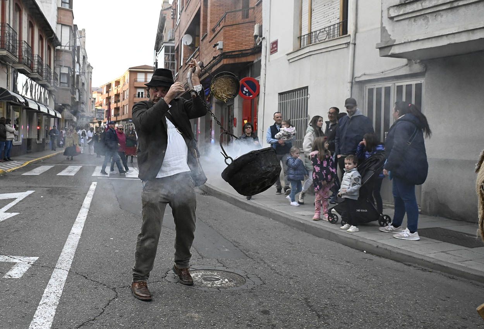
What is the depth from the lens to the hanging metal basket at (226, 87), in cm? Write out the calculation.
Opposite edges: (225, 71), (225, 102)
Physical size parallel to the image plane ≈ 28.2 cm
Size in the image = 102 − 71 = 31 px
Focal length ≈ 470 px
Depth = focal length × physical size / size in the image = 470 × 28.2 / 31 = 427.5 cm
